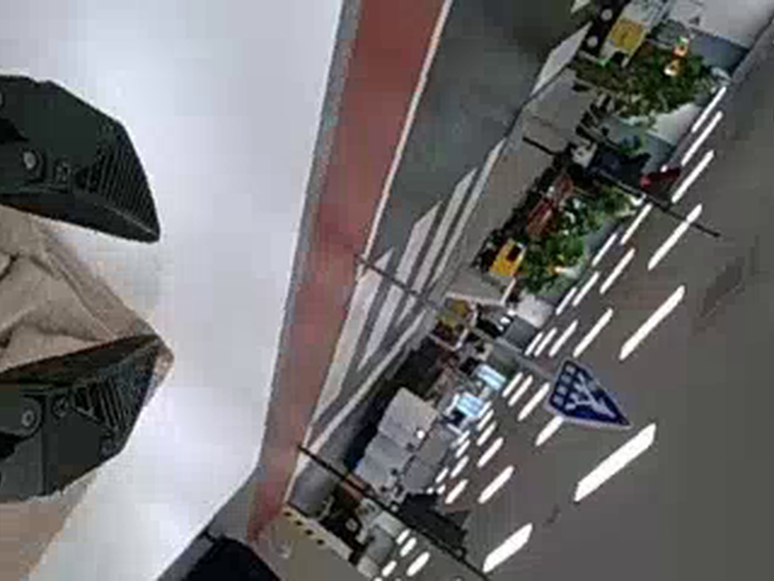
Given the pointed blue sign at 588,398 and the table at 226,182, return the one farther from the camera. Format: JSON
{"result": "pointed blue sign"}
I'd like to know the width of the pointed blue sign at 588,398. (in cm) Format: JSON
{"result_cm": 38}
